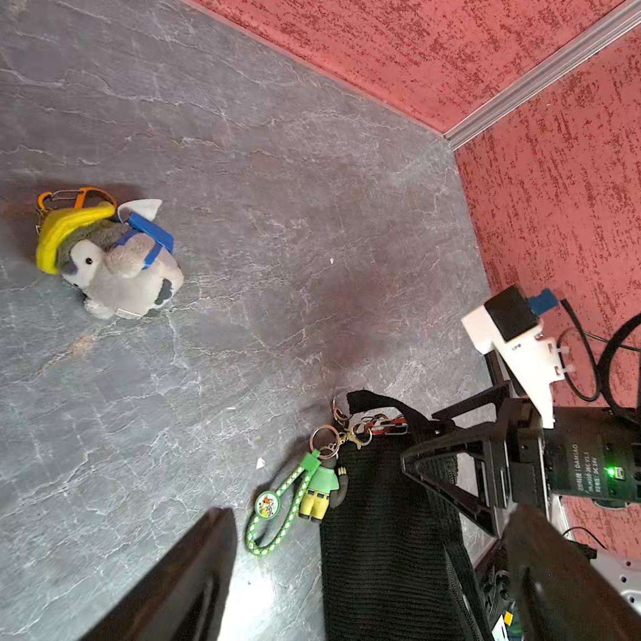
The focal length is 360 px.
Q1. How far to go forward till I'm level with the bag located at 377,528? Round it. Answer in a sentence.
A1. For the fingertips to be even with the bag located at 377,528, the arm must advance 15 cm.

Q2. The bag located at 377,528 — how much sideways and how much up or down to line up? Round it. Answer in a sentence.
A2. Depth aside, aligning with the bag located at 377,528 needs a move of 1 cm right and 22 cm down.

